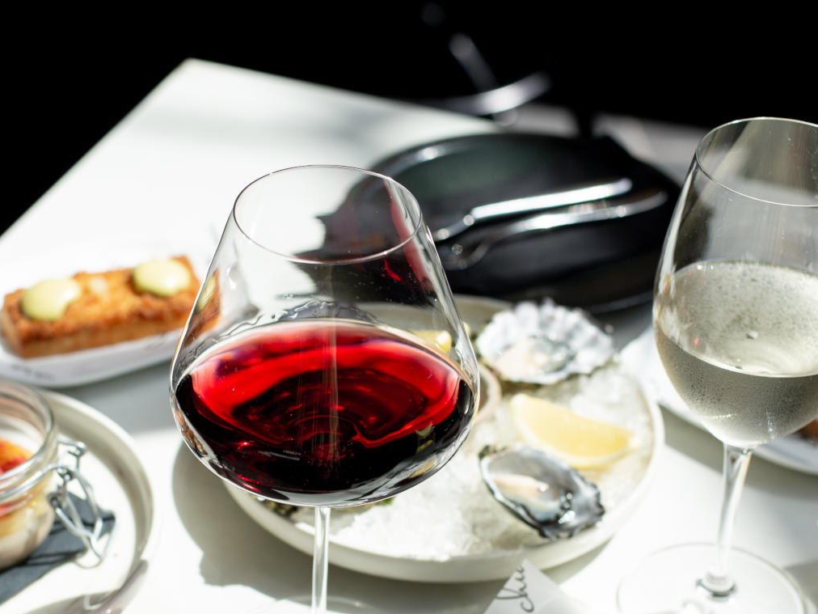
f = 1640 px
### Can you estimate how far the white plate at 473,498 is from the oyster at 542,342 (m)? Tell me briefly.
I'd say 0.112 m.

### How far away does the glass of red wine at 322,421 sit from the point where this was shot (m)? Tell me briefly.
The depth is 0.586 m.

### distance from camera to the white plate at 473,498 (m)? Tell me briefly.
It's roughly 0.731 m from the lens.

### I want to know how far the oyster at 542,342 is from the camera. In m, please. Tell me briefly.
About 0.805 m.

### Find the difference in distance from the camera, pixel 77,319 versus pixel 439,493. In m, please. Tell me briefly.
About 0.112 m.

